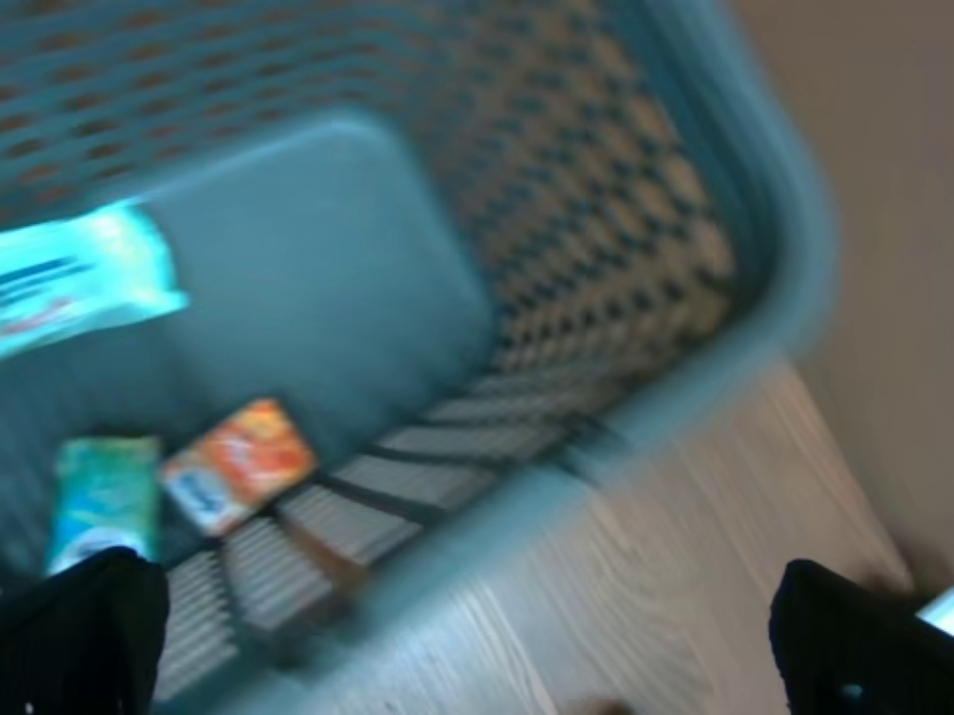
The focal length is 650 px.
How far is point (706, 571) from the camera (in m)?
0.55
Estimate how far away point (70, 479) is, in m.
0.36
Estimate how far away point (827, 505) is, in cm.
61.2
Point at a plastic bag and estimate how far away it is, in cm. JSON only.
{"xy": [58, 279], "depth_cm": 37.6}
